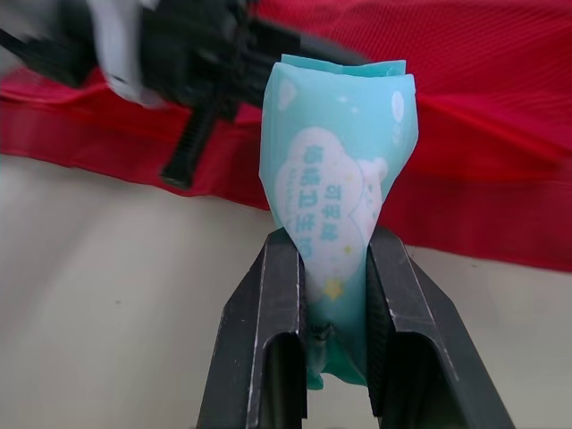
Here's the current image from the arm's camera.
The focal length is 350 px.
Q1. how far away is the teal tissue packet at [339, 191] from the camera in this shot
A1. 7.2 cm.

Q2. What's nearer the camera in this picture, the spot at [351, 86] or the spot at [430, 21]?
A2. The spot at [351, 86].

Q3. Quick one: how much further out is the spot at [94, 122] than the spot at [524, 244]?
A3. 8.9 cm.

Q4. Where along the depth axis is the spot at [332, 102], counting from the camera?
A4. 7.8 cm.

Q5. Can you estimate how far the teal tissue packet at [339, 191] is from the spot at [323, 172]?
A5. 0.5 cm.

Q6. Compare the depth of the spot at [323, 172] and the spot at [96, 154]. Which is farther?
A6. The spot at [96, 154].

